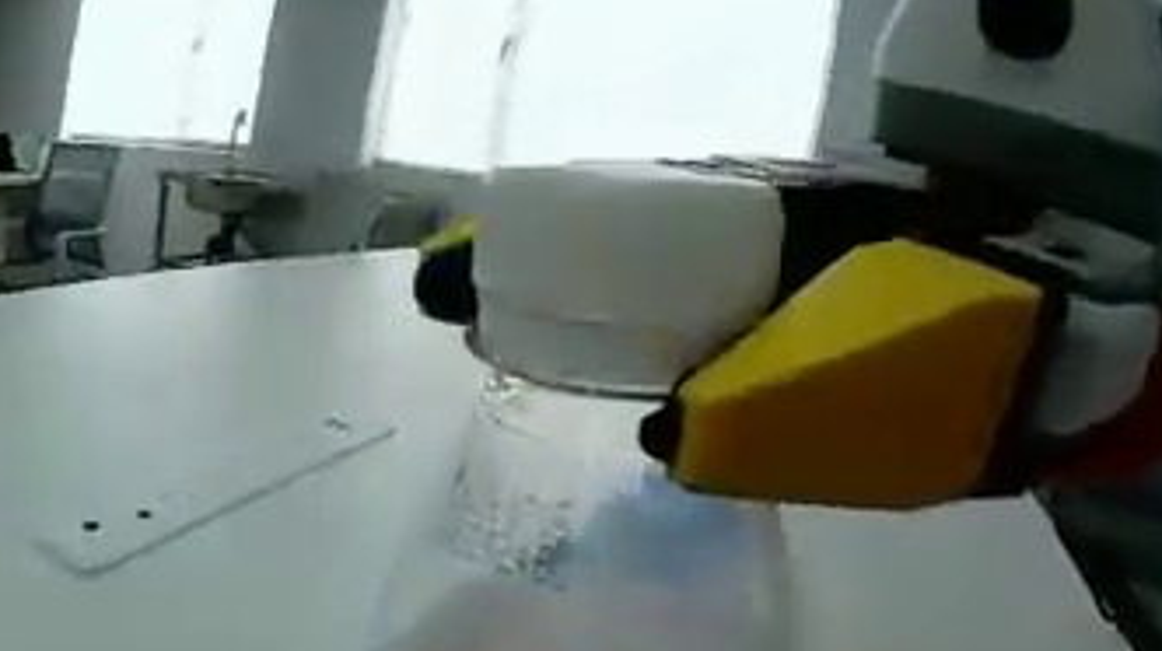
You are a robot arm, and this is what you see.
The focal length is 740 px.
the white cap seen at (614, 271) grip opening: 29 millimetres.
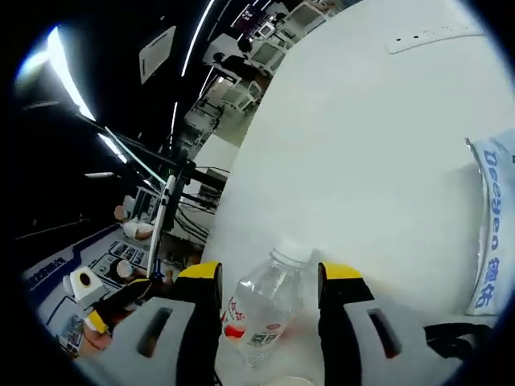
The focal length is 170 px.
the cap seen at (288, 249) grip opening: 18 millimetres.
